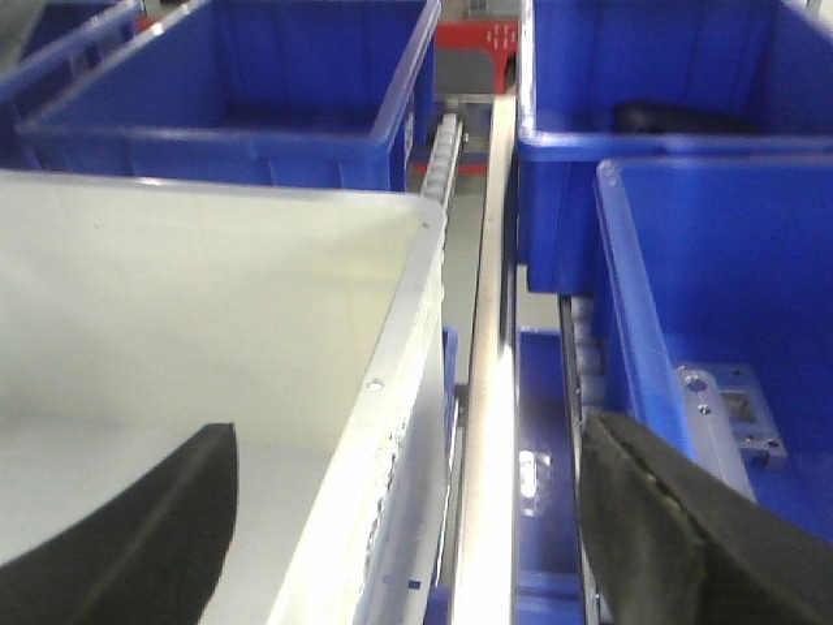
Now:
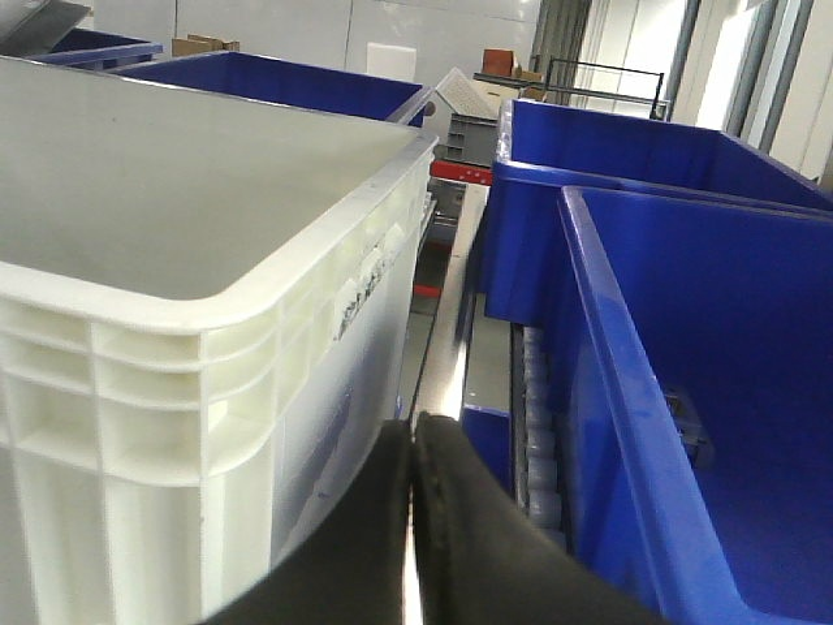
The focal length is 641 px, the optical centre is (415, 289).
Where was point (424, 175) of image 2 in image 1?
[436, 271]
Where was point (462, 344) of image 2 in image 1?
[507, 348]
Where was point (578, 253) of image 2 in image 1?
[621, 290]
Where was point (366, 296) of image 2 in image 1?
[393, 469]
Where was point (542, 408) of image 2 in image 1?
[597, 414]
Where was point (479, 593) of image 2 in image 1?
on the gripper
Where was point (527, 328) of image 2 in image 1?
[575, 299]
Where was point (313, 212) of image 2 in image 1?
[324, 295]
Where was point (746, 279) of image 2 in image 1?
[817, 237]
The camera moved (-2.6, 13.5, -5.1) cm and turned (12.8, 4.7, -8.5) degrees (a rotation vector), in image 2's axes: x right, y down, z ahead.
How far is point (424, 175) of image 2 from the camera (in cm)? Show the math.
Same point in image 1: (436, 271)
Lens distortion: small
With the camera's turn undone = (436, 271) rotated by (-12.8, -4.7, 8.5) degrees = (375, 415)
Parallax in y = 415 − 175 = 240 px
Pixels from centre = 415 − 289 = 126 px
Depth = (focal length × move down − pixels from centre × move ahead) ÷ parallax = (641 × 13.5 − 126 × (-5.1)) ÷ 240 = (8653.5 − (-642.6)) ÷ 240 = 9296.1 ÷ 240 = 38.7 cm
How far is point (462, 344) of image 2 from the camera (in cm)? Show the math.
Same point in image 1: (507, 348)
Lens distortion: small
With the camera's turn undone = (507, 348) rotated by (-12.8, -4.7, 8.5) degrees = (436, 506)
Parallax in y = 506 − 344 = 162 px
Pixels from centre = 506 − 289 = 217 px
Depth = (focal length × move down − pixels from centre × move ahead) ÷ parallax = (641 × 13.5 − 217 × (-5.1)) ÷ 162 = (8653.5 − (-1106.7)) ÷ 162 = 9760.2 ÷ 162 = 60.2 cm
